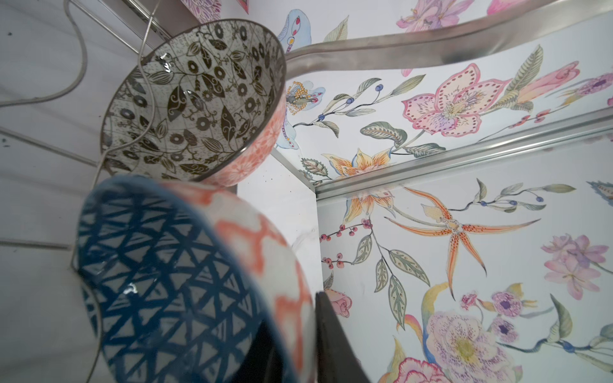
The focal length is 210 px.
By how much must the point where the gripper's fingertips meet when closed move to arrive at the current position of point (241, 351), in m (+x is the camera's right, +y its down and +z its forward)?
(-0.027, 0.030, 0.013)

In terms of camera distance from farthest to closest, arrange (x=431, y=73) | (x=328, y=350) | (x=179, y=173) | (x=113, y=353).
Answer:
(x=431, y=73), (x=179, y=173), (x=113, y=353), (x=328, y=350)

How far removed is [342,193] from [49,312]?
0.516m

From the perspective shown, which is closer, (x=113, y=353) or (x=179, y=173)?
(x=113, y=353)

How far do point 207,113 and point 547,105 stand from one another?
1.796 feet

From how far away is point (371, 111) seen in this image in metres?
0.380

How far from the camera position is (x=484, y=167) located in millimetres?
452

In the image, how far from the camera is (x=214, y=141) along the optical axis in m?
0.168

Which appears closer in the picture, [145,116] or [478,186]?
[145,116]

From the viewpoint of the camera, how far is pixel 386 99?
357 millimetres

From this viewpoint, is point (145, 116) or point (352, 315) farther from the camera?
point (352, 315)

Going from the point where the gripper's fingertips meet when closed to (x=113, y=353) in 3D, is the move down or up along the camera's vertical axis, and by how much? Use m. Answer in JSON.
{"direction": "down", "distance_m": 0.025}

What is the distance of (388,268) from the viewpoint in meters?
0.468

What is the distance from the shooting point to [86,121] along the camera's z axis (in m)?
0.145

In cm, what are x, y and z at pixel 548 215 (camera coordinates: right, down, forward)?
(44.9, 5.8, 38.3)

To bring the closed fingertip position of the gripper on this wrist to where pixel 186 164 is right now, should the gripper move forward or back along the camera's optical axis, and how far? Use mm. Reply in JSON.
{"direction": "forward", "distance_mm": 60}

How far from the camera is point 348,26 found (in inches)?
10.35

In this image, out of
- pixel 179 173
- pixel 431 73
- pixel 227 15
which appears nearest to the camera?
pixel 179 173

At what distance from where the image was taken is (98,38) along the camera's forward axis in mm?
163

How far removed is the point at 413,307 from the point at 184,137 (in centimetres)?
48.7

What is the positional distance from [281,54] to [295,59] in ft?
0.233

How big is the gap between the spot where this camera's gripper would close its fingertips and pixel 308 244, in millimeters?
331

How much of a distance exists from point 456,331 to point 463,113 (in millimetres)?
367

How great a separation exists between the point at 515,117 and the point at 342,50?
1.426ft

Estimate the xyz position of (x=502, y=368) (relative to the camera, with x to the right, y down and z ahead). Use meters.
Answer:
(0.329, 0.282, 0.344)

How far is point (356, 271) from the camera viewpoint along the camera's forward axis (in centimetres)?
49.5

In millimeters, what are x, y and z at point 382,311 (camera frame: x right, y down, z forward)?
(175, 254, 445)
